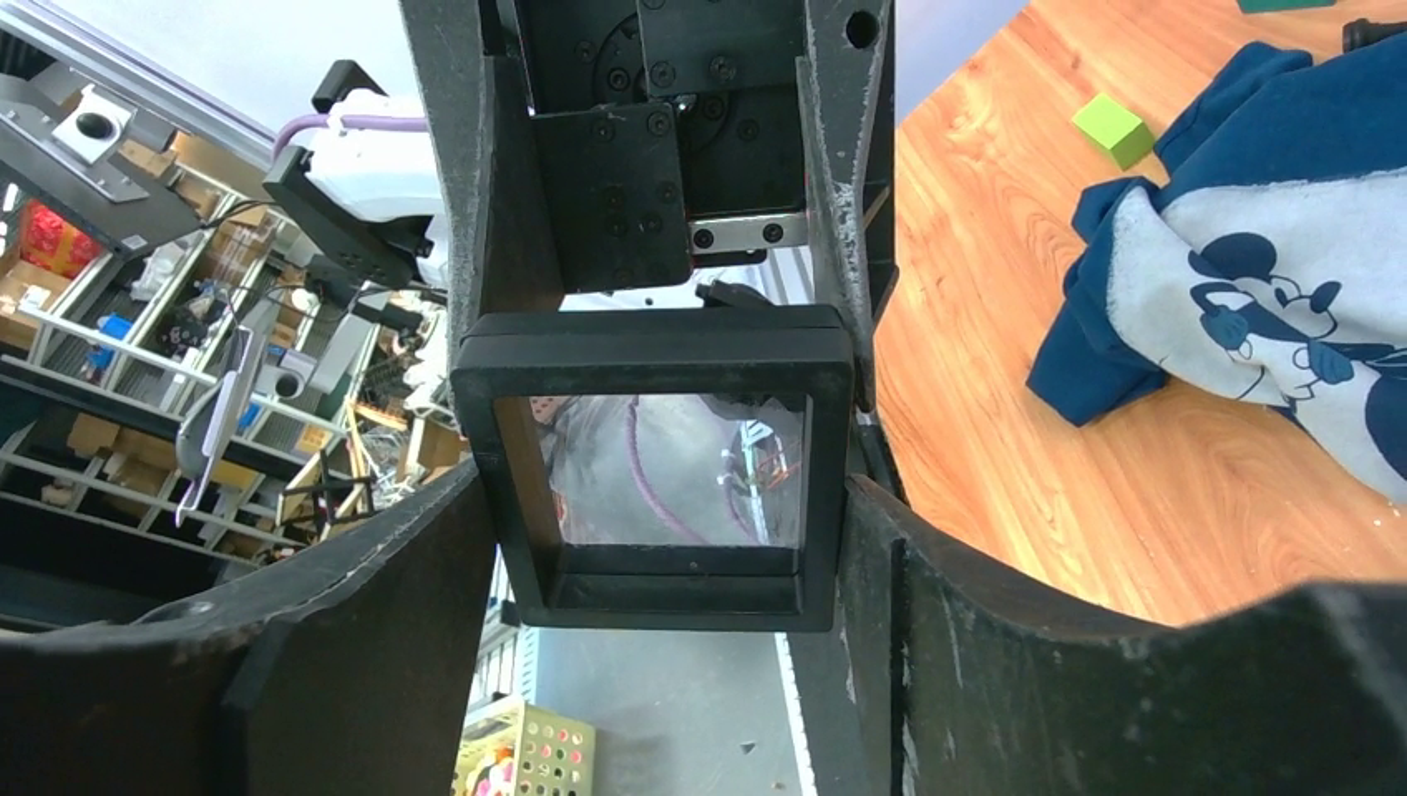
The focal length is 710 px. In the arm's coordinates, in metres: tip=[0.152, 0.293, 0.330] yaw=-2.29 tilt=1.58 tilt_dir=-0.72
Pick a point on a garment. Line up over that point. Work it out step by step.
Garment: at (1238, 274)
Going straight down, the gripper lands at: (1200, 749)
Error right in the picture ≈ 0.112 m
Error up in the picture ≈ 0.176 m
Picture right, in the arm's axes = (cos(yaw), sin(yaw)) = (cos(-2.29), sin(-2.29)) = (-0.659, -0.752)
Picture up, in the arm's axes = (-sin(yaw), cos(yaw)) = (0.752, -0.659)
Move = error right × picture right + error up × picture up = 0.112 × (-0.659, -0.752) + 0.176 × (0.752, -0.659) = (0.059, -0.200) m
New position = tip + move = (0.152, 0.293) + (0.059, -0.200) = (0.211, 0.093) m
Length of the move = √(0.059² + (-0.200)²) = 0.209 m
Lined up already (within 0.02 m)? 0.209 ≥ 0.02, so no
